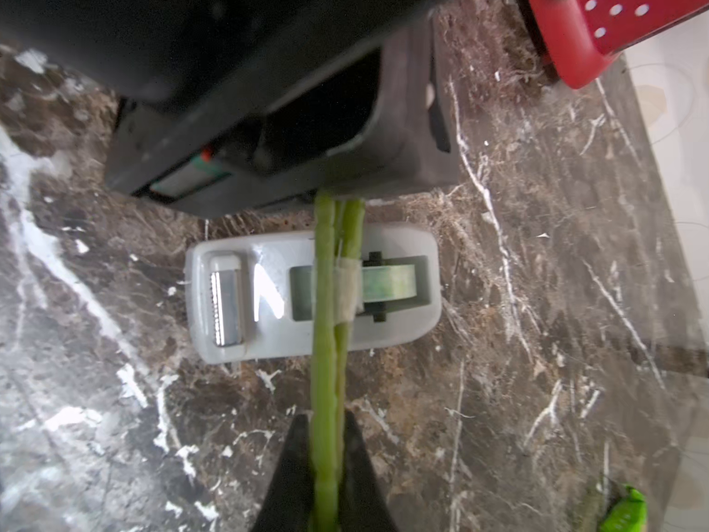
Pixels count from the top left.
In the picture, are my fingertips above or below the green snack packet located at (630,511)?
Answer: above
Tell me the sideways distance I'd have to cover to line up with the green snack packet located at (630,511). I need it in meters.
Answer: right by 0.305 meters
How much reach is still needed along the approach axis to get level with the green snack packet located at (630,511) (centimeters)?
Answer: 10.9 centimeters
